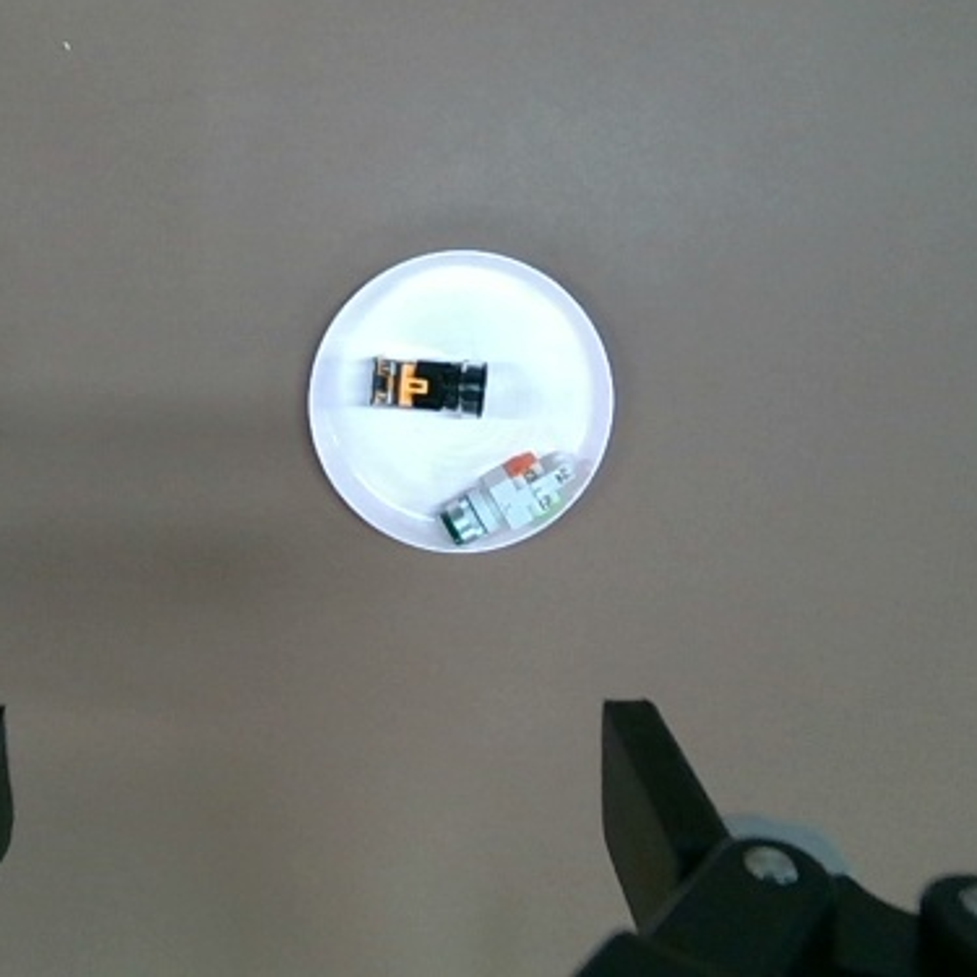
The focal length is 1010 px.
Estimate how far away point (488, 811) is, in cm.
65.2
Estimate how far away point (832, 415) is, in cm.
62.9
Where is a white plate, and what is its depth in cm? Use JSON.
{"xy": [449, 306], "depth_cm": 61.9}
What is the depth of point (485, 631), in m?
0.641
